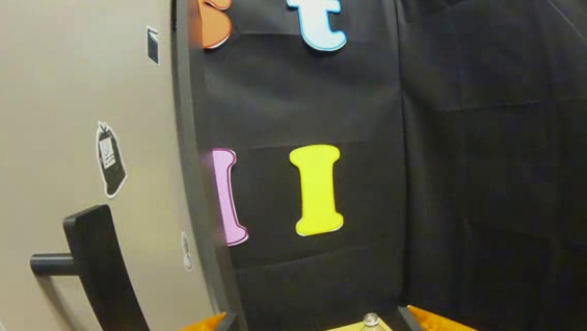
From where the picture was taken, the spot at (245, 218) is about 91.7 cm away.
The camera is separated from the spot at (437, 186) by 89.6 cm.
Along the optical axis, the spot at (382, 284) lies beyond the spot at (558, 214) by 42.7 cm.
The spot at (304, 42) and the spot at (437, 186) sit about 61.2 cm from each other.
From the viewpoint of this photo, the spot at (304, 42) is 93.7 cm away.
